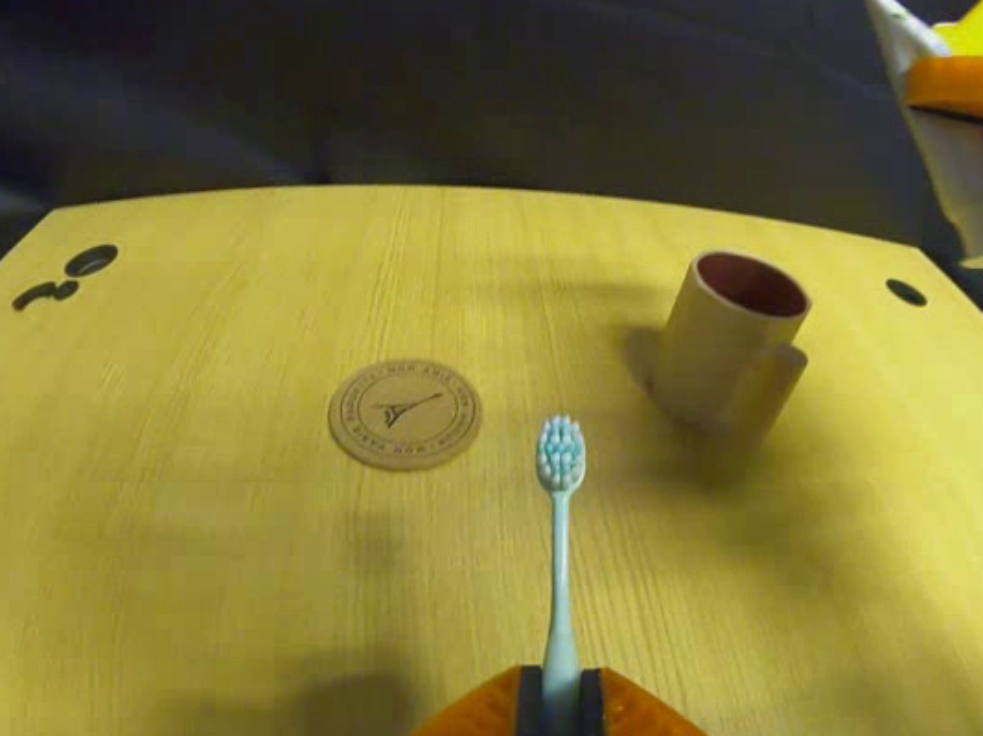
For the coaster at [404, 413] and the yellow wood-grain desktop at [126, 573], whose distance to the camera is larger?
The coaster
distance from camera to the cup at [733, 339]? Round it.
31 centimeters
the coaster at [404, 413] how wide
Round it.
9 centimeters
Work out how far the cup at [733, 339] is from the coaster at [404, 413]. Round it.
19 centimeters
